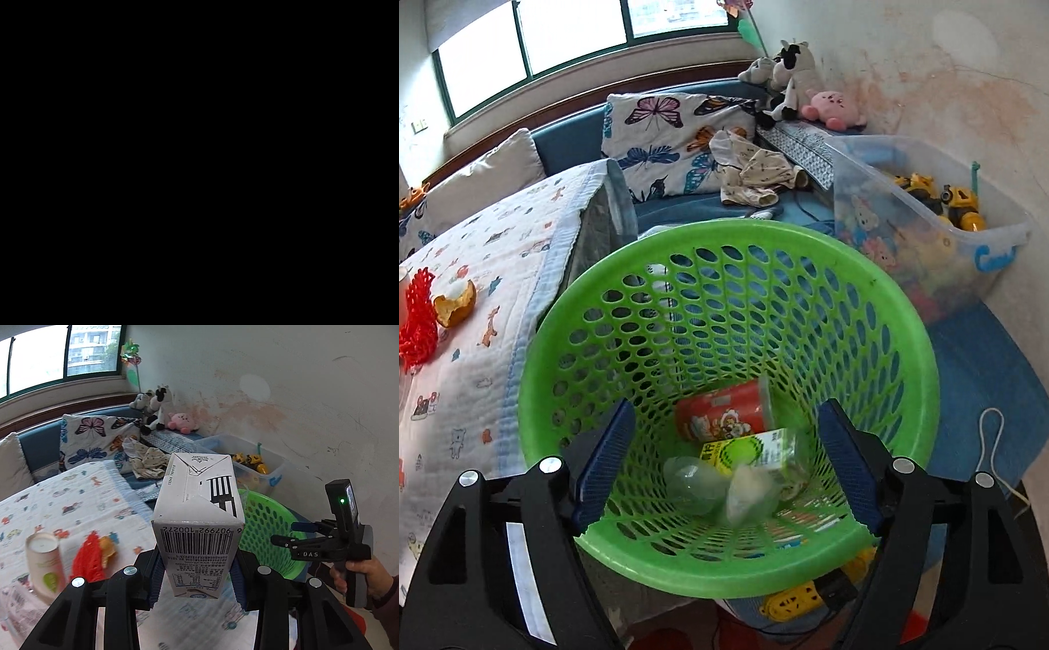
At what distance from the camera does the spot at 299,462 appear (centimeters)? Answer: Approximately 83.5 cm.
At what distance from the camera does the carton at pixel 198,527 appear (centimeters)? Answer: Approximately 7.8 cm.
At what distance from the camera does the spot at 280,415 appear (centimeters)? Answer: Approximately 81.6 cm.
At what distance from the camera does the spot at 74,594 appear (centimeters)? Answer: Approximately 5.1 cm.
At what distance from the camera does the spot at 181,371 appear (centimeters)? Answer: Approximately 112.7 cm.
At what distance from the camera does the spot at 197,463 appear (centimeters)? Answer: Approximately 11.3 cm.
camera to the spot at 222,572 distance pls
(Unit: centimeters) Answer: Approximately 10.2 cm.
